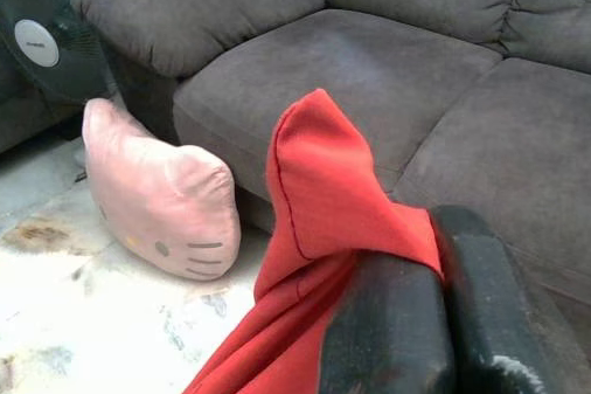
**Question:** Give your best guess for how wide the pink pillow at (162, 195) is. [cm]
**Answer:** 37.5

